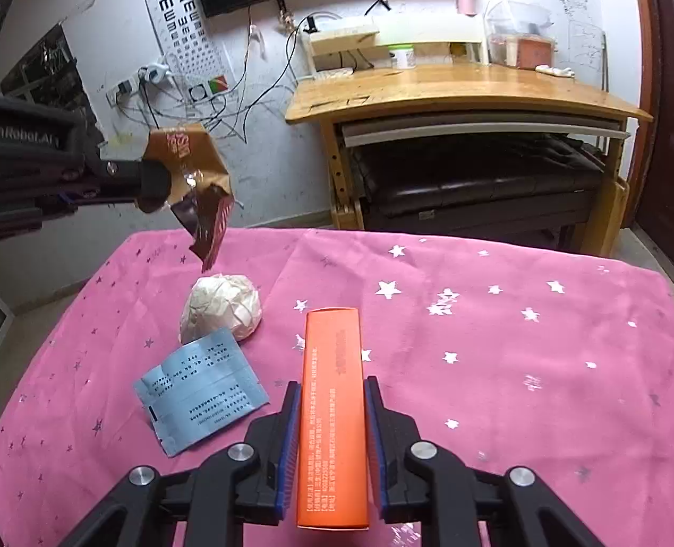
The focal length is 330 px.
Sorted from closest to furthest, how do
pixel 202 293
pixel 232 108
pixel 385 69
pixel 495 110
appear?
1. pixel 202 293
2. pixel 495 110
3. pixel 385 69
4. pixel 232 108

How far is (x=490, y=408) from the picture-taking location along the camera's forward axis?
13.6 cm

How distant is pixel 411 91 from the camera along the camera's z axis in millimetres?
684

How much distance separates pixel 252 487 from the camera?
62mm

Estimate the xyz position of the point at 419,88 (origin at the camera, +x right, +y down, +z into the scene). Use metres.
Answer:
(0.205, -0.470, 0.708)

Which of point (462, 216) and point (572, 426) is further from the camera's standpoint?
point (462, 216)

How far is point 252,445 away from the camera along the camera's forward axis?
0.07 meters

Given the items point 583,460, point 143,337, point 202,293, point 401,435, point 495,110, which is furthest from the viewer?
point 495,110

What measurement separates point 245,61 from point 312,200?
741mm

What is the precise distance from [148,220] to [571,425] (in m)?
1.85

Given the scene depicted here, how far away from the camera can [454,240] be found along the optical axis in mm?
229

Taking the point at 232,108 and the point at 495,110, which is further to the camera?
the point at 232,108

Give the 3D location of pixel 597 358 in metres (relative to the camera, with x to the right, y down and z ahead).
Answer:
(0.148, 0.043, 0.136)

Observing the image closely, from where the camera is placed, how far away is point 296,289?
0.23 m

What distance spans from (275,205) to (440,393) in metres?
1.51

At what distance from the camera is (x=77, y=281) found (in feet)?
5.79

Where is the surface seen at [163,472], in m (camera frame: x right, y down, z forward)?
(-0.098, 0.109, 0.138)

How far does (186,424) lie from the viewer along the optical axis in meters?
0.15

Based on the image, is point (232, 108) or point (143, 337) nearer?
point (143, 337)

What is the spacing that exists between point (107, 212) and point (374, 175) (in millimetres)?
1473

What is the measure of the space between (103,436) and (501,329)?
0.871ft

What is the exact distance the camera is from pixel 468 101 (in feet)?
2.09

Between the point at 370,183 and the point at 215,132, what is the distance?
2.671 ft
